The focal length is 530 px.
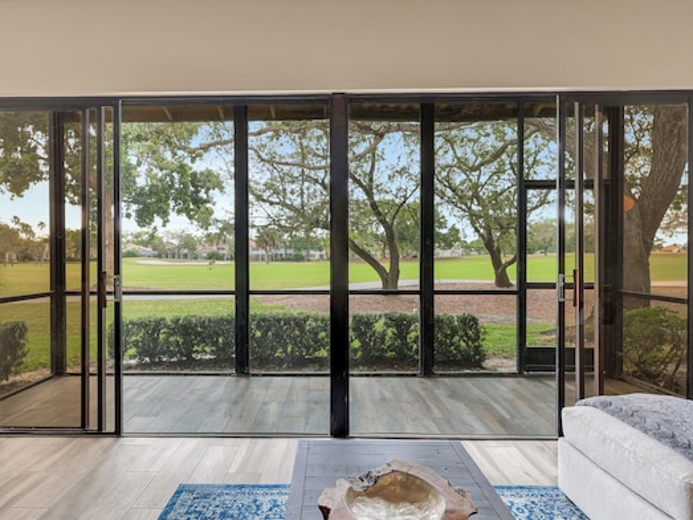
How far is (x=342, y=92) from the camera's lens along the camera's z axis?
355 cm

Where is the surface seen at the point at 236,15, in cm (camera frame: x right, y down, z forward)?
(-74, -163, 351)

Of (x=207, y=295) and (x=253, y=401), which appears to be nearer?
(x=253, y=401)

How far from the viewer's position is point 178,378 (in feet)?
17.5

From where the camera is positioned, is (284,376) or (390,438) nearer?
(390,438)

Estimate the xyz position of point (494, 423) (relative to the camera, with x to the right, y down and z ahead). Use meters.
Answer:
(1.09, 1.21, 3.93)

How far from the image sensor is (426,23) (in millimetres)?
3537

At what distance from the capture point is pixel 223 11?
138 inches

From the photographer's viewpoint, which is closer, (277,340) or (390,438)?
(390,438)

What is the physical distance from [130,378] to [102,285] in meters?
2.01

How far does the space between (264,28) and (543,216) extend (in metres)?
3.65

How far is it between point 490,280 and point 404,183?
4.85ft

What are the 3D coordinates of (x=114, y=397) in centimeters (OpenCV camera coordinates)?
(-161, 95, 357)

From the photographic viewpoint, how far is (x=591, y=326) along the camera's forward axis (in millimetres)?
3624

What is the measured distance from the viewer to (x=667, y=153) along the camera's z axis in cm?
365

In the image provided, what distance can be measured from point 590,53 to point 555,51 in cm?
22

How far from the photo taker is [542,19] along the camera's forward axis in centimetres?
355

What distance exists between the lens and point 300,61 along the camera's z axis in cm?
351

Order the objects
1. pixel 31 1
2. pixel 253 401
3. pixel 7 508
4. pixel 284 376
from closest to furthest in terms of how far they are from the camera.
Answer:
pixel 7 508 → pixel 31 1 → pixel 253 401 → pixel 284 376

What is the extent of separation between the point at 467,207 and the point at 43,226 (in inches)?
158

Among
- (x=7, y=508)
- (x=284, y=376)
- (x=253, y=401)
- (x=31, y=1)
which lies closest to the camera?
(x=7, y=508)

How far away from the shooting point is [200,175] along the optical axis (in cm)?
589

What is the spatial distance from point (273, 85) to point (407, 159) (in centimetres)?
198
